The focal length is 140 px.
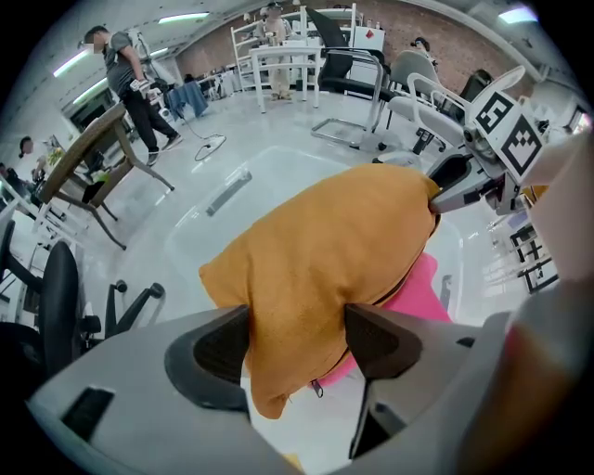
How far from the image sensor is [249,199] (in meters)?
0.422

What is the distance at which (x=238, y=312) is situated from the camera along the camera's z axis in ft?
0.221

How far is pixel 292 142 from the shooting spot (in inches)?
37.85

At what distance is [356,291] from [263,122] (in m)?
1.747

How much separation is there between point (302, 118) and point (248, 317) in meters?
1.783

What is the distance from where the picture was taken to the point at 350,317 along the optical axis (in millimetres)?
74

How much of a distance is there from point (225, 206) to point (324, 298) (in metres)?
0.387

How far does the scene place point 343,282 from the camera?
3.22 inches

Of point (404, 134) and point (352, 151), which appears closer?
point (352, 151)

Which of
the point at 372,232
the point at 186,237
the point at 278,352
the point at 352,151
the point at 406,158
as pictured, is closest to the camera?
the point at 278,352

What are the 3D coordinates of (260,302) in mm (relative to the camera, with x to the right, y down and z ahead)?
(-23, 40, 78)

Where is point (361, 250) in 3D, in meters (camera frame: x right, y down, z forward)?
(0.043, 0.010, 0.091)

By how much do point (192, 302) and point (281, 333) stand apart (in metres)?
0.591

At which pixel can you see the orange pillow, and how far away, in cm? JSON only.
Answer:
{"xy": [321, 256], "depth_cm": 8.6}

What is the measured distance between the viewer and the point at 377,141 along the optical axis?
3.273 feet

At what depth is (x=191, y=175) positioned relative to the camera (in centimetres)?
82.8

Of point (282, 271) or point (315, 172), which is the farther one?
point (315, 172)

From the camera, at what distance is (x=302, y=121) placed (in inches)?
47.21
